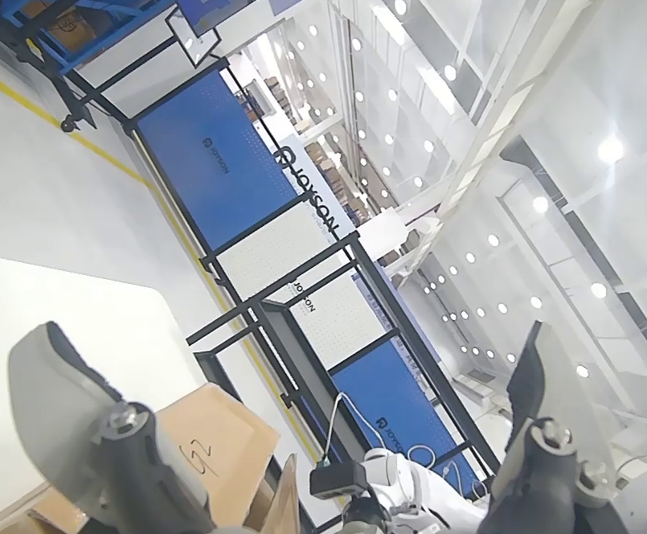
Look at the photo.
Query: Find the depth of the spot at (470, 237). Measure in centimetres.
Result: 599 centimetres
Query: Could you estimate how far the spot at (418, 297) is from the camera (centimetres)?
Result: 603 centimetres
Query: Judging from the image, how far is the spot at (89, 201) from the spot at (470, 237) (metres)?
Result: 5.19 metres
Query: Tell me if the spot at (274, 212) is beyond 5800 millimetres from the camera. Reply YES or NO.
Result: NO
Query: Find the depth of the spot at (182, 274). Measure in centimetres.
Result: 294 centimetres
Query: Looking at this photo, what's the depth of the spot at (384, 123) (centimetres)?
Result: 597 centimetres
